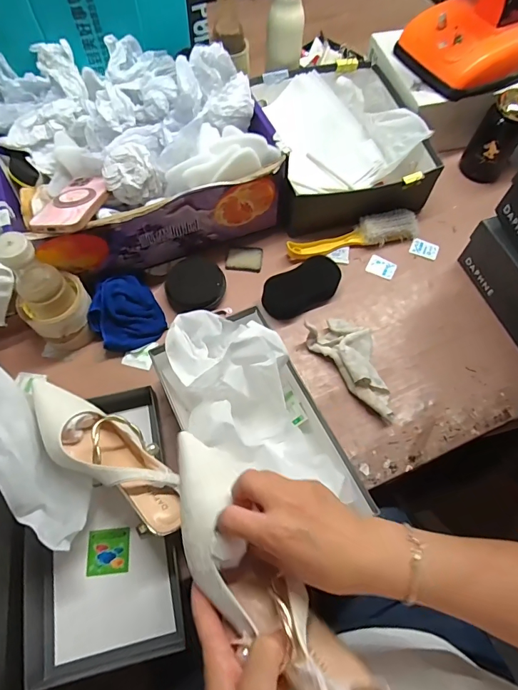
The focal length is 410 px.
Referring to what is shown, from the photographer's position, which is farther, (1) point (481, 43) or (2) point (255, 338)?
(1) point (481, 43)

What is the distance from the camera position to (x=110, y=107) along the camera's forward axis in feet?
1.863

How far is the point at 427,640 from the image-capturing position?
0.429m

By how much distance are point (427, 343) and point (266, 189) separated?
33.9cm

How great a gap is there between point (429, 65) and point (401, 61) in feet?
0.193

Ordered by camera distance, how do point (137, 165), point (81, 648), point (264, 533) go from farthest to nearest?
point (137, 165), point (81, 648), point (264, 533)

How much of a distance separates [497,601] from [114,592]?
400 millimetres

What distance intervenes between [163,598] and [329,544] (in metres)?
0.280

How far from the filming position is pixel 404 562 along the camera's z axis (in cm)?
30.7

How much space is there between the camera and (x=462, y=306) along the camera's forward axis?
2.156 feet

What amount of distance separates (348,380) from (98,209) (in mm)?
422

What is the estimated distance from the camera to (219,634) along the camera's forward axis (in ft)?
1.036

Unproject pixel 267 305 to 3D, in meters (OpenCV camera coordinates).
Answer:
(0.014, -0.062, 0.647)

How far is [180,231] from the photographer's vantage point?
0.631 meters

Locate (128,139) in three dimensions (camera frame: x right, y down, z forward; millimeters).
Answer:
(-184, -290, 579)

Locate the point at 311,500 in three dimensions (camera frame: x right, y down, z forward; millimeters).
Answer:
(41, 123, 324)

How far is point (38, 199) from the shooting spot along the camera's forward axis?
23.43 inches

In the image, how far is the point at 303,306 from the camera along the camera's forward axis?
64.8 cm

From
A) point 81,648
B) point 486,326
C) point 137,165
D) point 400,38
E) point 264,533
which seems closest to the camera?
point 264,533

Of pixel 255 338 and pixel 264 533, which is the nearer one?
pixel 264 533

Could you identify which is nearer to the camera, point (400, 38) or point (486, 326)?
point (486, 326)

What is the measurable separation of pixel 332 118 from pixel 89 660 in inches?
34.64

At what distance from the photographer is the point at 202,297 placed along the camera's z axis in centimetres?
62.6
